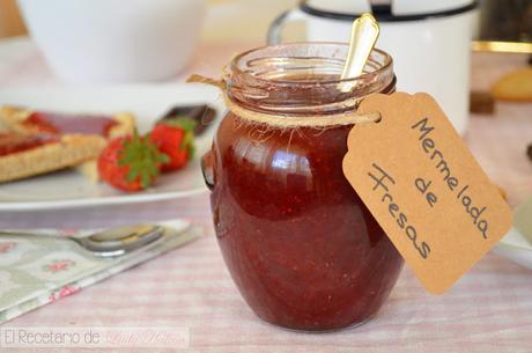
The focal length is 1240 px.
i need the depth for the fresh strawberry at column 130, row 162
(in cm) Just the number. 61.0
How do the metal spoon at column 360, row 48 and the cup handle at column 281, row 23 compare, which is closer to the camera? metal spoon
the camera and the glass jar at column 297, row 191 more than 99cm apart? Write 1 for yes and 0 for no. 0
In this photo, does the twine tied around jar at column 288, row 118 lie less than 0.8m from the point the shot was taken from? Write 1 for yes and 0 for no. 1
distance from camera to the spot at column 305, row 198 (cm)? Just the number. 44.7
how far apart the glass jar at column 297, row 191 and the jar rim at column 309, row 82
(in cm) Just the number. 3.9
